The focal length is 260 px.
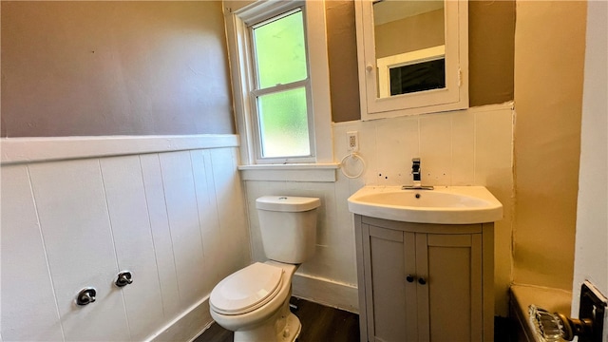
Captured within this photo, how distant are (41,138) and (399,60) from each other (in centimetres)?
159

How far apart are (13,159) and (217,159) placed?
93cm

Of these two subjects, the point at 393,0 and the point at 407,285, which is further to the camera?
the point at 393,0

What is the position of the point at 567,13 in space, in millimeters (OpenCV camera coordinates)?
(1084, -646, 1057)

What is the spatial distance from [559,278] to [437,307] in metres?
0.69

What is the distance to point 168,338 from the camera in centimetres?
139

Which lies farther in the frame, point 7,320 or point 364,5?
point 364,5

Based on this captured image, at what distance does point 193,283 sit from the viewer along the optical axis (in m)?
1.54

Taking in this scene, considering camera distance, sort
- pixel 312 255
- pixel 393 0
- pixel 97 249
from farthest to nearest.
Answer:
1. pixel 312 255
2. pixel 393 0
3. pixel 97 249

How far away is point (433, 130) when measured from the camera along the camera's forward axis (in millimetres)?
1303

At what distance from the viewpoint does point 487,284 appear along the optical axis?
3.08 ft

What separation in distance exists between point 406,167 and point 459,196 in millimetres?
312

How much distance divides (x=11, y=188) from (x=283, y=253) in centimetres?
119

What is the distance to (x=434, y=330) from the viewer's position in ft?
3.38

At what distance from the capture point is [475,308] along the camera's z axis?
38.0 inches

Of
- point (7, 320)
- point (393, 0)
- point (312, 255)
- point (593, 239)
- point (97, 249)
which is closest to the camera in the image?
point (593, 239)

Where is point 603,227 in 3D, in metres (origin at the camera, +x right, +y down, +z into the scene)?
(0.36, 0.07, 0.31)

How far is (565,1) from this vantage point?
1061 mm

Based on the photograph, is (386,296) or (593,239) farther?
(386,296)

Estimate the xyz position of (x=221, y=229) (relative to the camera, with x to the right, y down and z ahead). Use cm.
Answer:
(-56, 40, 174)

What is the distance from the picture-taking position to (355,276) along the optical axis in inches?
63.1

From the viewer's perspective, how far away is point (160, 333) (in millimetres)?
1351

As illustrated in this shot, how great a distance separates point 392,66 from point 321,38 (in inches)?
17.9
